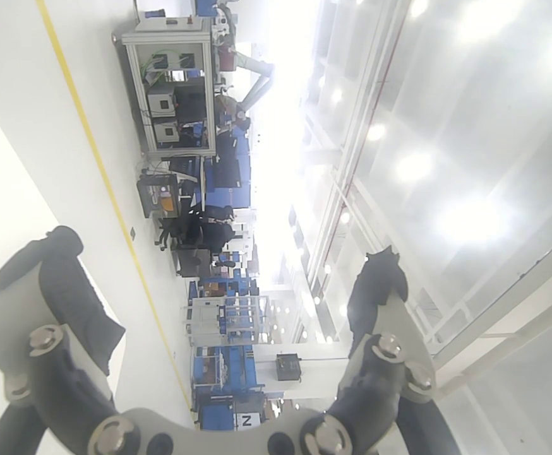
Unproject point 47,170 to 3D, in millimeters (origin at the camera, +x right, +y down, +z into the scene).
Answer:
(-1317, -326, 1441)

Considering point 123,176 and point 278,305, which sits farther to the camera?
point 278,305

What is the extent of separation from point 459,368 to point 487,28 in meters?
5.170

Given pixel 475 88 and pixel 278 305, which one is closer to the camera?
pixel 475 88

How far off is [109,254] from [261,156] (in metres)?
4.778

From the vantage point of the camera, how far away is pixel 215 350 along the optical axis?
6.281 meters

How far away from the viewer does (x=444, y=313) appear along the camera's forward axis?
5713mm

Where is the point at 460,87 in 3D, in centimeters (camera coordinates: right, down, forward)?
(263.1, -203.5, 490.5)

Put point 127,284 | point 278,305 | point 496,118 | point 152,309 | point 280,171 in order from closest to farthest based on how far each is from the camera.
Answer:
point 127,284 → point 152,309 → point 496,118 → point 280,171 → point 278,305

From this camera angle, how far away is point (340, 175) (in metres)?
7.274

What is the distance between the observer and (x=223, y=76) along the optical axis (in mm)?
3365

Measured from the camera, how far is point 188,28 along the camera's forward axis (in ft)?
9.389

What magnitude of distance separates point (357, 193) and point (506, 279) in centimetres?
329.9

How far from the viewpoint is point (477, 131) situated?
15.610 feet

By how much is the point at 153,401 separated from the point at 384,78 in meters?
6.876

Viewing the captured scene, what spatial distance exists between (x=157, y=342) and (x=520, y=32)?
593.3 centimetres

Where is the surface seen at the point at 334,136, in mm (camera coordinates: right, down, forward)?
(1300, -2147, 7353)

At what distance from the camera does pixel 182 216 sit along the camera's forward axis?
4079mm

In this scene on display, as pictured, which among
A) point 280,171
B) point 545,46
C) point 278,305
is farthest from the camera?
point 278,305

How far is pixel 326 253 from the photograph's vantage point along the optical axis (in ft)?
26.458

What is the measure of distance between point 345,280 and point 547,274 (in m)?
4.070

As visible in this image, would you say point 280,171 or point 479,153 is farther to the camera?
point 280,171

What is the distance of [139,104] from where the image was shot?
9.584ft
